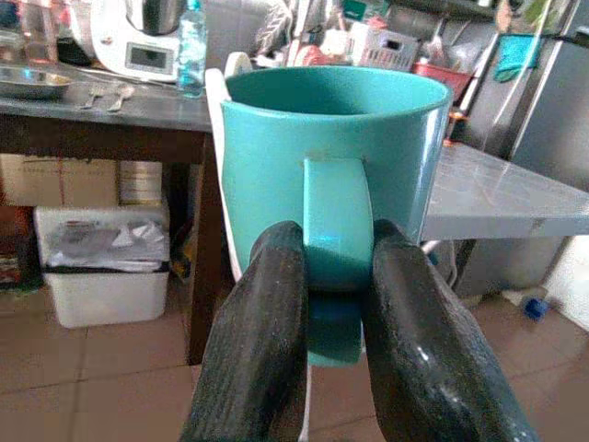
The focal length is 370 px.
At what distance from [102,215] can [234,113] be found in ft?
4.078

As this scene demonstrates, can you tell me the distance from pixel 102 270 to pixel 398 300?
3.812ft

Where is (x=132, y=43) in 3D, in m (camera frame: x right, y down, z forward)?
(-0.453, -0.477, 1.028)

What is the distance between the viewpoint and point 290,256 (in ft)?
0.241

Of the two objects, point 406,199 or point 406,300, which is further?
point 406,199

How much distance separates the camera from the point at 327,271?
3.05 inches

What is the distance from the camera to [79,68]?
3.476 ft

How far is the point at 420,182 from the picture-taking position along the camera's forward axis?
11.7cm

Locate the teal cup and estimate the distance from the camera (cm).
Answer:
(331, 174), 9.0 cm

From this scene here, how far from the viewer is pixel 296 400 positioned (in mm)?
63

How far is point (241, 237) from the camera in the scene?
0.438ft

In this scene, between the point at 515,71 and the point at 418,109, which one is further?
the point at 515,71

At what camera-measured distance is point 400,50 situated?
119.3 centimetres

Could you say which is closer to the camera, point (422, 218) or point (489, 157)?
point (422, 218)

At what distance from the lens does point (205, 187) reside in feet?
2.787

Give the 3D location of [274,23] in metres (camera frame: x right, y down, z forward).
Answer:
(-0.070, -0.622, 1.204)

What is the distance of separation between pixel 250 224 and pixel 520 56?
1.432 m

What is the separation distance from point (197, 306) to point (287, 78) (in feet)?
3.015
